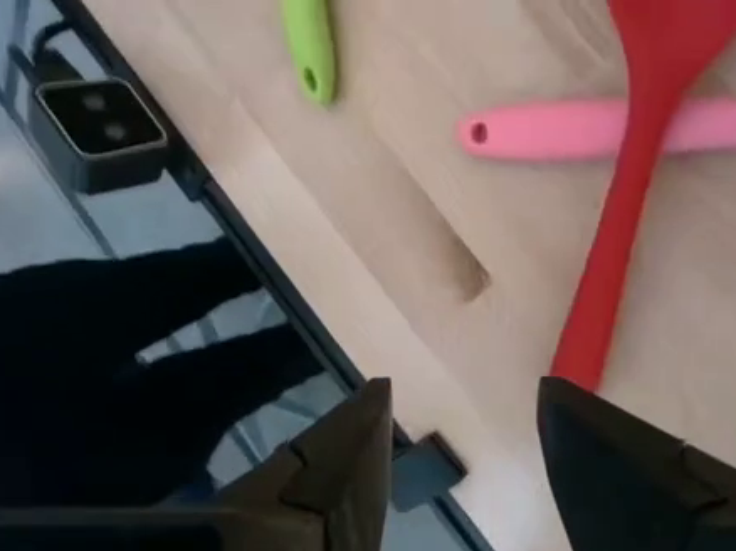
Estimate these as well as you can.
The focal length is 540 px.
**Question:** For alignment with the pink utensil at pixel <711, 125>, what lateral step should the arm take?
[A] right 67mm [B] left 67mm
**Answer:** A

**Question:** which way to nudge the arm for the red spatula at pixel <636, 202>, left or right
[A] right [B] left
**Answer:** A

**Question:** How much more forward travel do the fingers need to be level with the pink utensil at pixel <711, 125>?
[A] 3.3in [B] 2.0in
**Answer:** B

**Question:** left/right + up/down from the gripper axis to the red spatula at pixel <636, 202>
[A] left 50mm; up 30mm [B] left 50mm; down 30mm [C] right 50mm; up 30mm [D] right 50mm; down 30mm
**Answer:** C

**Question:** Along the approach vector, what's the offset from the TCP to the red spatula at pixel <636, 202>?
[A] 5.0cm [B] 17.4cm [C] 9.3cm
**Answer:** A

